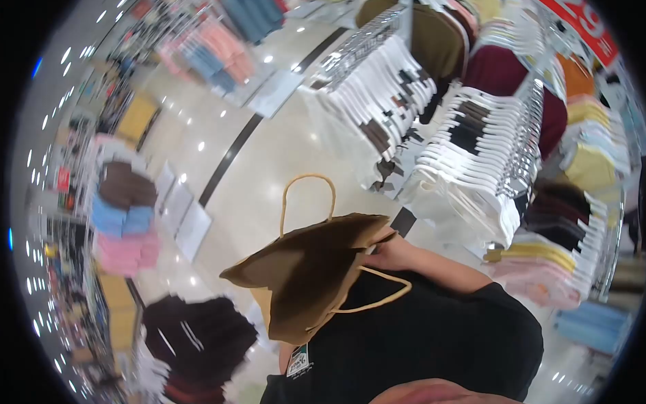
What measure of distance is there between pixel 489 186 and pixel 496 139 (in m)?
0.15

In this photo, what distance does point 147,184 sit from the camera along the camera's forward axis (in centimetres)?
129.8

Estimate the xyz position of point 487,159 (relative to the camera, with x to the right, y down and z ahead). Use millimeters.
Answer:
(394, -105, 384)

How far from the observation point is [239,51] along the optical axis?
3.940ft

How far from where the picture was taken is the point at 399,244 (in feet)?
1.20

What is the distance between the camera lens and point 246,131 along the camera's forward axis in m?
2.12

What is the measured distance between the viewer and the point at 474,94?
18.12 inches

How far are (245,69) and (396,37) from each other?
54.94 inches

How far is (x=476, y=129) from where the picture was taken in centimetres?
43.8

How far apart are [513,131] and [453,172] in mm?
215

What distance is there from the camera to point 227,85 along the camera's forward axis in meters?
1.49

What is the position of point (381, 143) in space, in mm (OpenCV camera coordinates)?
(157, -157, 536)

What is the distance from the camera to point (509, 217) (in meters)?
0.39

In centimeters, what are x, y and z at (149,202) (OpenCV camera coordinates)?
(-145.0, -0.2, 131.2)

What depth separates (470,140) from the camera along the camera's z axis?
1.437 ft
